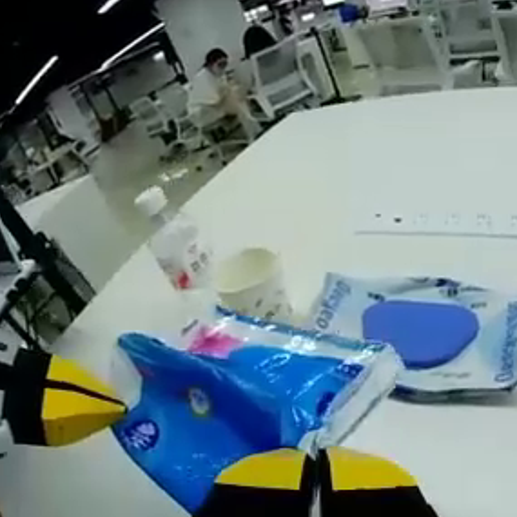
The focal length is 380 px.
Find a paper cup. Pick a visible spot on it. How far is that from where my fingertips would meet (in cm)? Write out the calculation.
Where the fingertips would meet: at (341, 435), depth ~ 12.8 cm
Paper cup: at (247, 298), depth ~ 36.0 cm
Ahead = object depth - fingertip depth = 36.0 - 12.8 = 23.2 cm
Right of the fingertips ~ -7.0 cm
Down from the fingertips ~ -3.8 cm
Distance = sqrt(ahead**2 + right**2 + down**2) = sqrt(23.2**2 + (-7.0)**2 + (-3.8)**2) = 24.5 cm
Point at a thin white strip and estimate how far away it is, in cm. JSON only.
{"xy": [53, 58], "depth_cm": 401.0}
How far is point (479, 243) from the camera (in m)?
0.41
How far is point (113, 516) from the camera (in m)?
0.29
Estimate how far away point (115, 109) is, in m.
4.86
